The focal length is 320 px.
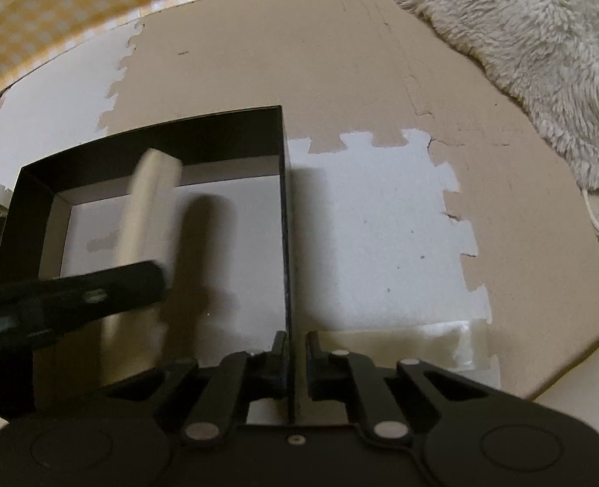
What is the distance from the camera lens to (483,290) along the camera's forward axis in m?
0.186

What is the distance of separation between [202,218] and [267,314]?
0.256ft

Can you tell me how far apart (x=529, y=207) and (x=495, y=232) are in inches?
1.75

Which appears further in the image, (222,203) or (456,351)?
(222,203)

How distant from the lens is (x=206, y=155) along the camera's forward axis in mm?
184

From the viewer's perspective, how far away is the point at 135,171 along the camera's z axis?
0.638ft

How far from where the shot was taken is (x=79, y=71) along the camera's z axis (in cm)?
30.2

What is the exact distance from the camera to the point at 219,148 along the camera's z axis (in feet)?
0.584

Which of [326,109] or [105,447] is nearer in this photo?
[105,447]

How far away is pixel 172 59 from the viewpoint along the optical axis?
0.919 feet

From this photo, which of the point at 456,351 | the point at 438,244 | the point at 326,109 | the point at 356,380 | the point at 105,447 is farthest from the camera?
the point at 326,109

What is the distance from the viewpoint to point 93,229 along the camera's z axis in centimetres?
21.5

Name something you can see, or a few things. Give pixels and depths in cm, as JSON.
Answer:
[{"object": "box", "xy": [154, 140], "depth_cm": 16.4}]

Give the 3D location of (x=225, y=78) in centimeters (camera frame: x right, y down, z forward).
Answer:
(-6.7, -15.1, 26.1)

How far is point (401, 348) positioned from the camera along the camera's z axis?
17.8 cm

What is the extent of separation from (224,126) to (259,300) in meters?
0.103

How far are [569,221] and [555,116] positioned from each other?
92mm

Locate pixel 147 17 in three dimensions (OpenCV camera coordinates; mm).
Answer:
(-208, -315, 325)
